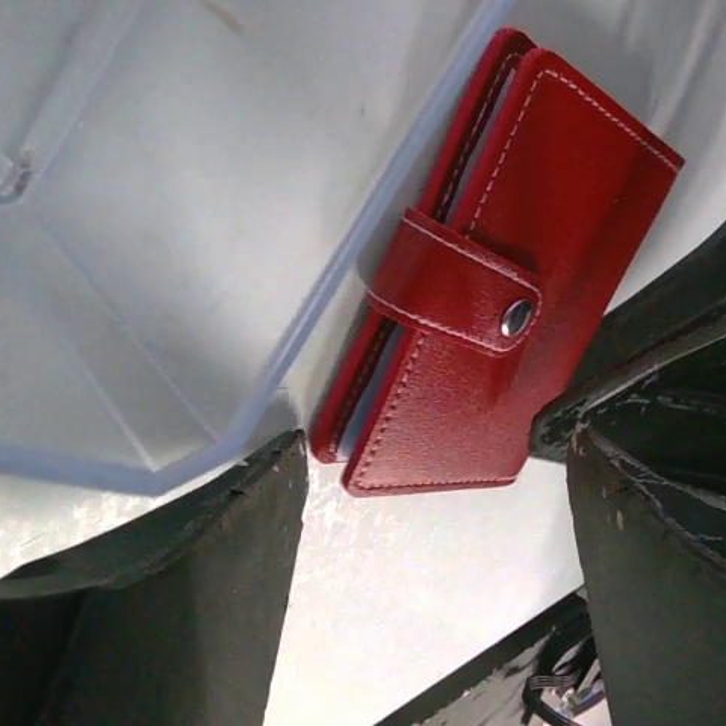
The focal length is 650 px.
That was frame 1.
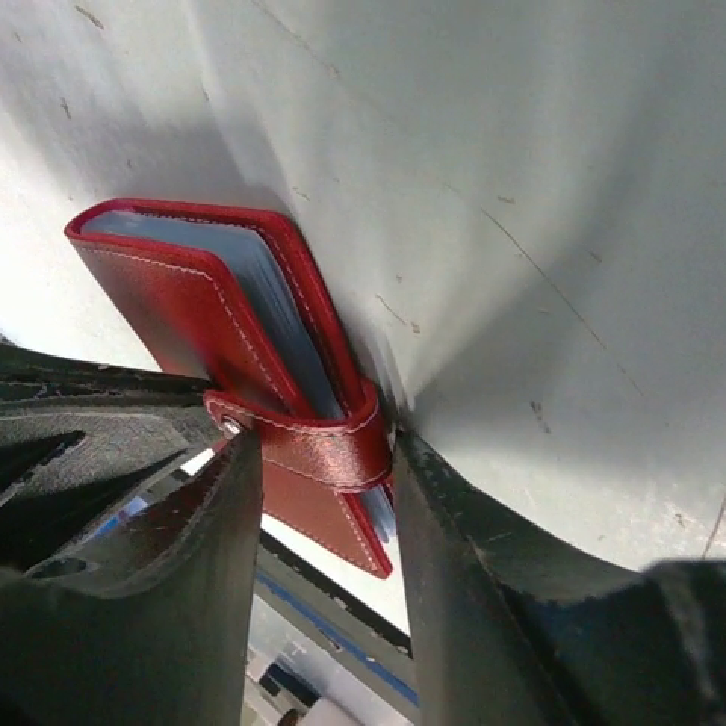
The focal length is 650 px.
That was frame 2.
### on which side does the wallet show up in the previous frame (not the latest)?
right

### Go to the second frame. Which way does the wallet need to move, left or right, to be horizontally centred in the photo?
right

